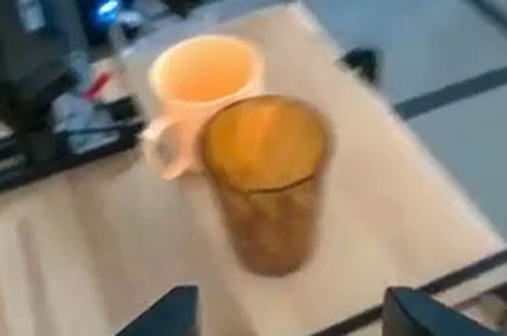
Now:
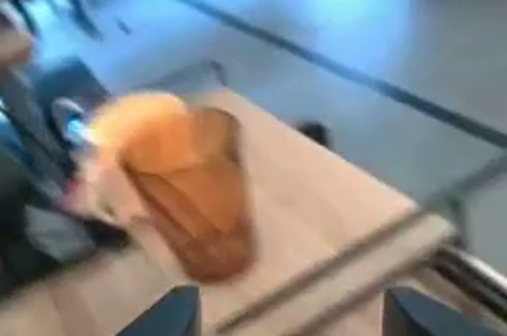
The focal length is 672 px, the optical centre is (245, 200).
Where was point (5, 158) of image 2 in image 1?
[41, 45]
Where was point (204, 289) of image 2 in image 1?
[254, 278]
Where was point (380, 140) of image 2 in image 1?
[403, 11]
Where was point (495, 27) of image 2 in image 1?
out of view
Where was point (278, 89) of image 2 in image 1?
out of view
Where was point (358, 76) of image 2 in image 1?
out of view
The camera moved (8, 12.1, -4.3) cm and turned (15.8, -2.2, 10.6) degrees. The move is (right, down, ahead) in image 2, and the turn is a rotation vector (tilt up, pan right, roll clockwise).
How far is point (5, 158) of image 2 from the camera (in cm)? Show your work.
In image 1: (41, 45)
Lens distortion: small
With the camera's turn undone = (41, 45) rotated by (-15.8, 2.2, -10.6) degrees = (65, 269)
Parallax in y = 269 - 158 = 111 px
Pixels from centre = 269 - 200 = 69 px
Depth = (focal length * move down - pixels from centre * move ahead) / parallax = (672 * 12.1 - 69 * (-4.3)) / 111 = (8131.2 - (-296.7)) / 111 = 8427.9 / 111 = 75.9 cm
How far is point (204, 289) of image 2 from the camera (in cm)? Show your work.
In image 1: (254, 278)
Lens distortion: small
With the camera's turn undone = (254, 278) rotated by (-15.8, 2.2, -10.6) degrees = (315, 471)
Parallax in y = 471 - 289 = 182 px
Pixels from centre = 471 - 200 = 271 px
Depth = (focal length * move down - pixels from centre * move ahead) / parallax = (672 * 12.1 - 271 * (-4.3)) / 182 = (8131.2 - (-1165.3)) / 182 = 9296.5 / 182 = 51.1 cm
